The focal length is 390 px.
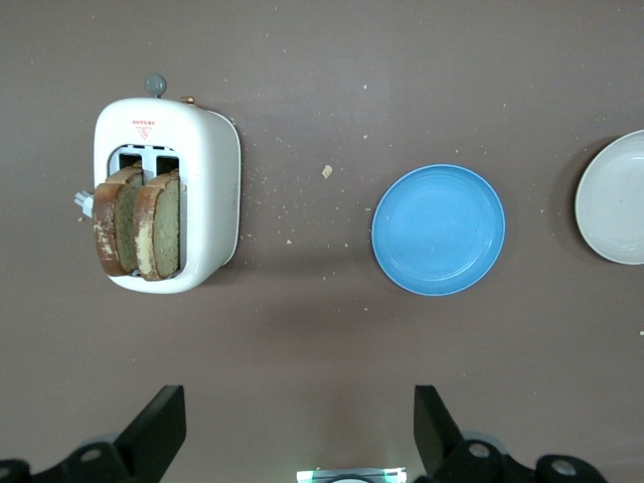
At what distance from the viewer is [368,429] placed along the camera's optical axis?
0.677 meters

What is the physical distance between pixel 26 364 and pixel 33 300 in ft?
0.393

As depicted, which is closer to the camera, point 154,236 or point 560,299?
point 154,236

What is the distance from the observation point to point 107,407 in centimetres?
67.4

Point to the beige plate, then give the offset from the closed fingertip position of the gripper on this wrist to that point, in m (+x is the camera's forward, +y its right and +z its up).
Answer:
(616,200), offset (0.421, 0.452, 0.131)

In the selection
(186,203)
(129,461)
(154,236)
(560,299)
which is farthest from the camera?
(560,299)

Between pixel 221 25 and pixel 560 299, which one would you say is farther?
pixel 560 299

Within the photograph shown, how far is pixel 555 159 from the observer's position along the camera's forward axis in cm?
57.5

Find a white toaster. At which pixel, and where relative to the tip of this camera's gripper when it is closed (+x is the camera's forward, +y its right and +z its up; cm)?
[206, 191], offset (26.6, -12.0, 12.2)

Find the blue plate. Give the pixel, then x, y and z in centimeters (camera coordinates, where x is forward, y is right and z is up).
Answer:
(439, 228), at (59.6, 17.4, 2.6)

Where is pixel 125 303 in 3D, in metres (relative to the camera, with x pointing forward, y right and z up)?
(0.632, -0.326, -0.094)

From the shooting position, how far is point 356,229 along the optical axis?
0.601 meters

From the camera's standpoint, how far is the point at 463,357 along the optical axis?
64.5cm

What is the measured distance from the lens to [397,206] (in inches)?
23.16

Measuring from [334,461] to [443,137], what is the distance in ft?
1.900

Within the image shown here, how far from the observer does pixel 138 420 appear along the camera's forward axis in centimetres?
12.3

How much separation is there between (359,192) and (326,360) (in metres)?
0.283

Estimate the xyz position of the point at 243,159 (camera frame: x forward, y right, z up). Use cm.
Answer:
(58.0, -12.2, 12.9)

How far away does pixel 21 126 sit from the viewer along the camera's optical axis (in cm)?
57.4

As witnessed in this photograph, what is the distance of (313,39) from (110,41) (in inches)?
11.36
